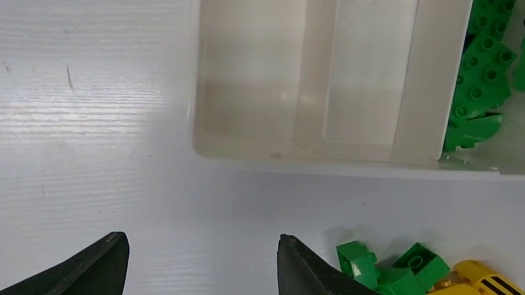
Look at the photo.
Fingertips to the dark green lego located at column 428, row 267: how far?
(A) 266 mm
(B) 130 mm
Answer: (A)
